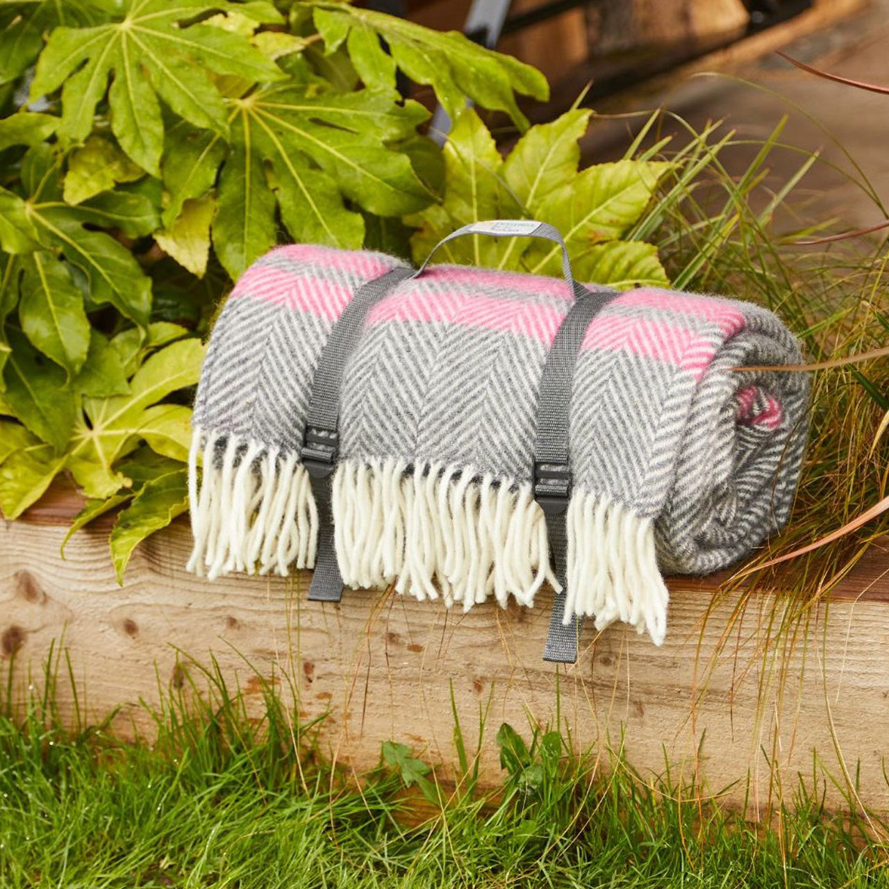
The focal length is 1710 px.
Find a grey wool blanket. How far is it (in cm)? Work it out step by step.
Position in the image: (478, 431)
Edge pixels: (194, 418), (803, 449)
Span in the image = √((803 - 194)² + (449 - 418)²) = 610 px
True span ≈ 45.5 cm
Depth = focal length × true span / span in the image = 1710 × 45.5 / 610 = 127.5 cm
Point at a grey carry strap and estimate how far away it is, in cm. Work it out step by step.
Position in the image: (558, 459)
Edge pixels: (550, 659), (585, 288)
Span in the image = √((585 - 550)² + (659 - 288)²) = 373 px
True span ≈ 27.1 cm
Depth = focal length × true span / span in the image = 1710 × 27.1 / 373 = 124.2 cm
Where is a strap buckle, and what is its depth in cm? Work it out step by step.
Position in the image: (552, 486)
Edge pixels: (549, 461), (555, 514)
Span in the image = √((555 - 549)² + (514 - 461)²) = 53 px
True span ≈ 3.9 cm
Depth = focal length × true span / span in the image = 1710 × 3.9 / 53 = 125.8 cm
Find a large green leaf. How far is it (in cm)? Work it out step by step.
Position in the image: (545, 201)
Edge pixels: (444, 185), (655, 249)
Span in the image = √((655 - 444)² + (249 - 185)²) = 220 px
True span ≈ 20.2 cm
Depth = focal length × true span / span in the image = 1710 × 20.2 / 220 = 157.0 cm
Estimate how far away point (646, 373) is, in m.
1.215
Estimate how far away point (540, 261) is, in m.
1.557
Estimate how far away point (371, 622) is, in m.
1.401
